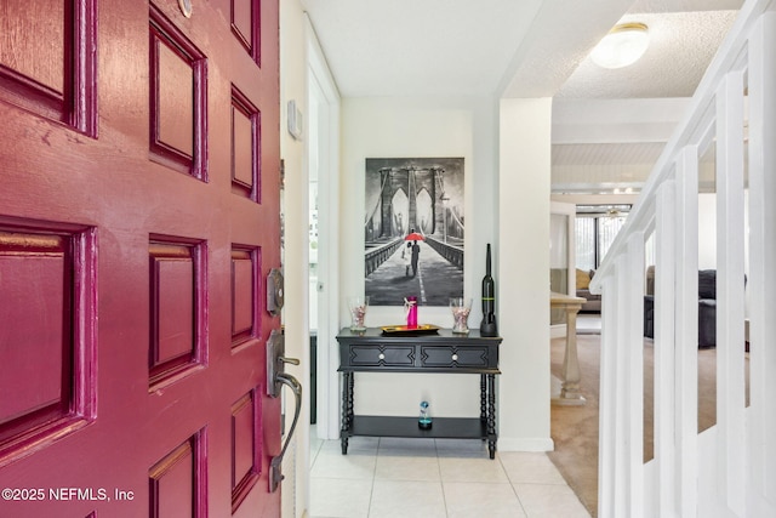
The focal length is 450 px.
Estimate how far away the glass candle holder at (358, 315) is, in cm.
295.3
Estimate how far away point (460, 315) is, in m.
2.89
